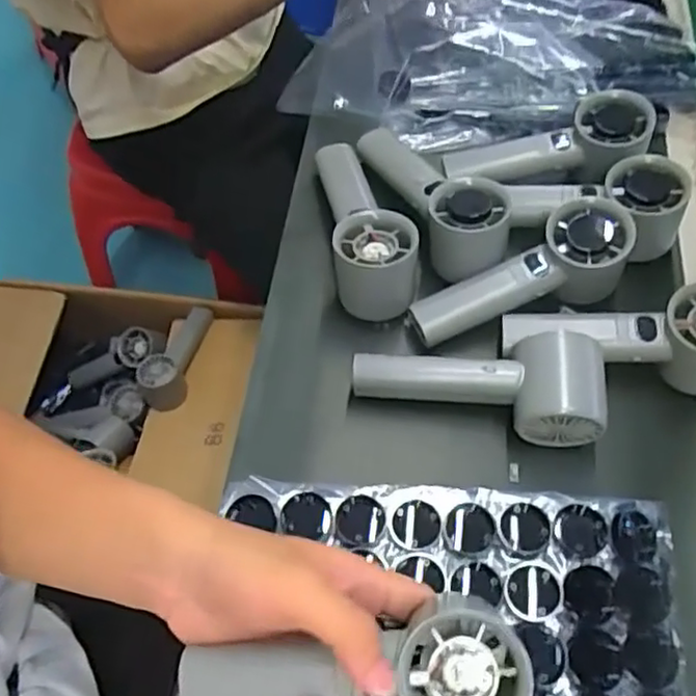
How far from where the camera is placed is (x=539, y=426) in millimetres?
423

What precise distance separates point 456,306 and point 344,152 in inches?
6.56

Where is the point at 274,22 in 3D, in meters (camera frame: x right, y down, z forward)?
(-0.093, -0.415, 0.874)

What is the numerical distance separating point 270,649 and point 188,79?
0.68m

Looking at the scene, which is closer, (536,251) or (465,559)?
(465,559)

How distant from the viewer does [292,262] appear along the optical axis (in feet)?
1.66

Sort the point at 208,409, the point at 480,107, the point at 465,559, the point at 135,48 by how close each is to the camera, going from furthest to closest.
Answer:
the point at 208,409 > the point at 135,48 > the point at 480,107 > the point at 465,559

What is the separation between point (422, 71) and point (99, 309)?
25.87 inches

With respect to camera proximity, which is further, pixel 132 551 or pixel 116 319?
pixel 116 319

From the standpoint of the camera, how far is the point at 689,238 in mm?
525

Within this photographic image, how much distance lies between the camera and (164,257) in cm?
128.4

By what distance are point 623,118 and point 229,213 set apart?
470 mm

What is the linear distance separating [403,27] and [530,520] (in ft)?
1.43

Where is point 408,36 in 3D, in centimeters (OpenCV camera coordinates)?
(5.3, -27.2, 59.9)

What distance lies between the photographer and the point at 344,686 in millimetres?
312

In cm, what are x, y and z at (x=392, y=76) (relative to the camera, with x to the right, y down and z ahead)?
(3.9, -24.2, 60.9)

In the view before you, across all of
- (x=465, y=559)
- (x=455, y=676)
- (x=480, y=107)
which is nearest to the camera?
(x=455, y=676)

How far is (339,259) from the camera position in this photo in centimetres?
45.2

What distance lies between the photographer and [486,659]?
30.4 cm

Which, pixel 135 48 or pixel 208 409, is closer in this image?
pixel 135 48

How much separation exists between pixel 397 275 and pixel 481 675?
0.24m

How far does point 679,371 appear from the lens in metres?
0.46

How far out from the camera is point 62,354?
1070 millimetres
